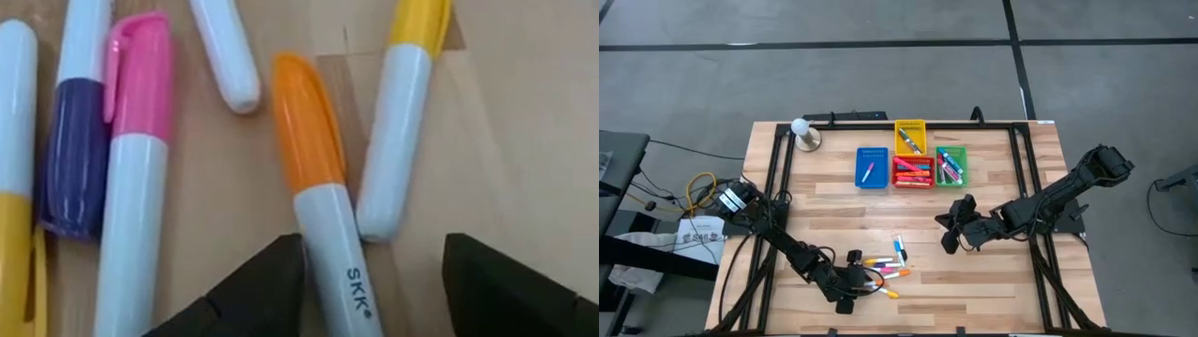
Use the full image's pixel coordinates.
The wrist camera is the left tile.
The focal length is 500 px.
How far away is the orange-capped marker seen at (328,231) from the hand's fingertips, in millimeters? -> 18 millimeters
